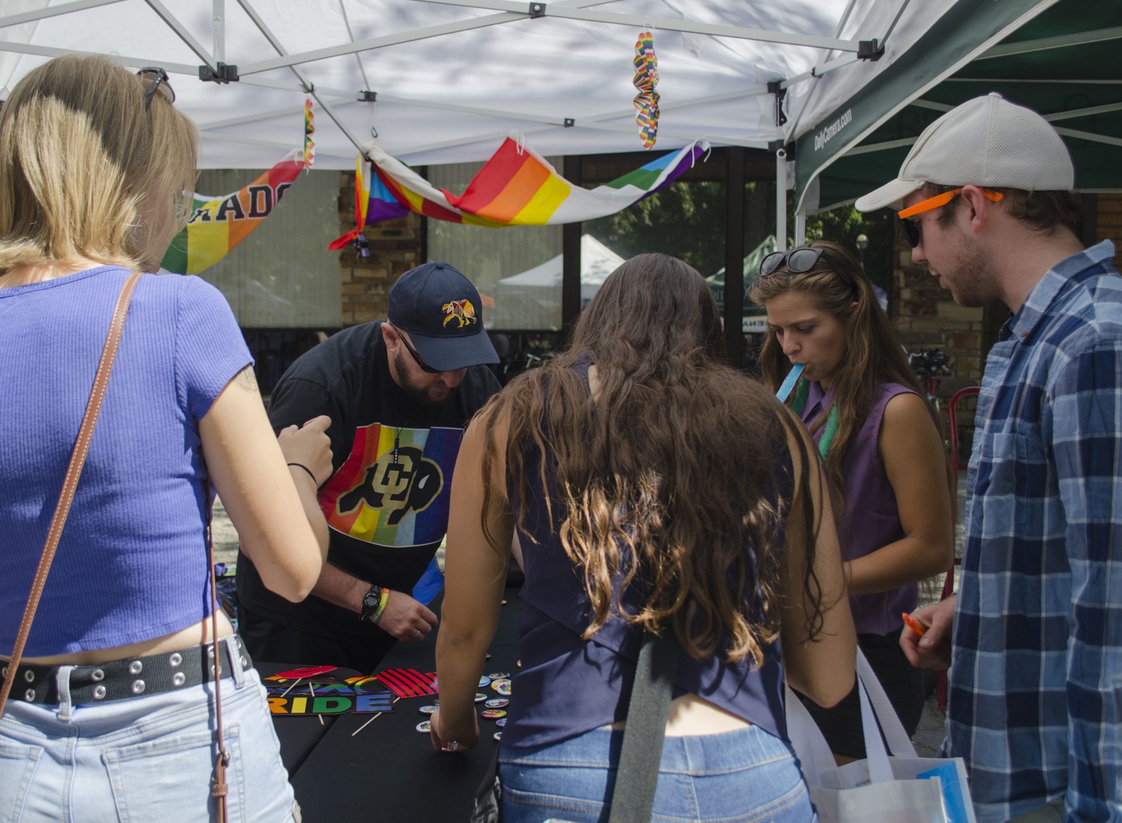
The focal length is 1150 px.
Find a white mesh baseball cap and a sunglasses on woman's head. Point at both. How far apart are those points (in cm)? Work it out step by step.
White mesh baseball cap: at (982, 153), depth ≈ 138.0 cm
Sunglasses on woman's head: at (802, 264), depth ≈ 184.8 cm
Difference in the image plane ≈ 13.7 cm
Depth difference = 184.8 − 138.0 = 46.8 cm
Straight-line distance = √(difference in the image plane² + depth difference²) = √(13.7² + 46.8²) = 48.8 cm
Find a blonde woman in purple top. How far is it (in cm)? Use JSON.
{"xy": [863, 457], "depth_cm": 170.8}
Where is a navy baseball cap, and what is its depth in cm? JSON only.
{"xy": [441, 316], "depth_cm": 190.9}
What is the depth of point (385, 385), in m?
1.987
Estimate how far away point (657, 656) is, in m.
1.173
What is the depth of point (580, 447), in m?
1.200
